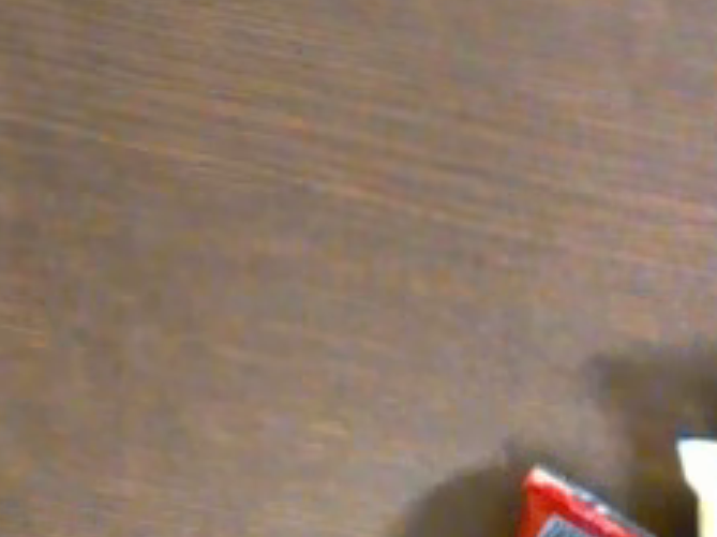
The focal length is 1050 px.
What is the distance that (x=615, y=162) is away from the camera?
0.385 metres

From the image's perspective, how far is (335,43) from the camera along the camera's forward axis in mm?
368

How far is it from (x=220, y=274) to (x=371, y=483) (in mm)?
85

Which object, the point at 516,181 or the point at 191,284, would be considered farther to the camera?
the point at 516,181

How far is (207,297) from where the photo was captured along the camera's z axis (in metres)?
0.349

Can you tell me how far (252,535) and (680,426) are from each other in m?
0.147

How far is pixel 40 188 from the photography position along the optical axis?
0.340m

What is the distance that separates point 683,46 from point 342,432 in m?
0.178

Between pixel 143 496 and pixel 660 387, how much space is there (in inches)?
6.93

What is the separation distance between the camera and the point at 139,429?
34.0 centimetres

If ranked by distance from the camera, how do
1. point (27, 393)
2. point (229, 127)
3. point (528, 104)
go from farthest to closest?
point (528, 104), point (229, 127), point (27, 393)

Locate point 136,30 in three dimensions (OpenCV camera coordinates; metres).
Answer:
(-0.076, -0.082, 0.353)

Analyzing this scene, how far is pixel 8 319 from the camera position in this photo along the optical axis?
0.334 metres

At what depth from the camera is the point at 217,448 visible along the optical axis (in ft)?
1.134

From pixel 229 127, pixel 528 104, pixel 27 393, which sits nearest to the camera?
pixel 27 393

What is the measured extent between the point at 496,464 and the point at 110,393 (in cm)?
12.9

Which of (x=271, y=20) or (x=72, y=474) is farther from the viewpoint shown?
(x=271, y=20)

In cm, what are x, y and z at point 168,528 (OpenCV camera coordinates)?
(-6.2, 8.6, 34.0)

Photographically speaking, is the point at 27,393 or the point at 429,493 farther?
the point at 429,493

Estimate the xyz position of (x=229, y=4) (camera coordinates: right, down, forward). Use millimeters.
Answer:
(-45, -91, 361)

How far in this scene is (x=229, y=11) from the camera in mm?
360

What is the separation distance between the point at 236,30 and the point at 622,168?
139 mm

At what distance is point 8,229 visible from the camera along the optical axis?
1.104 ft
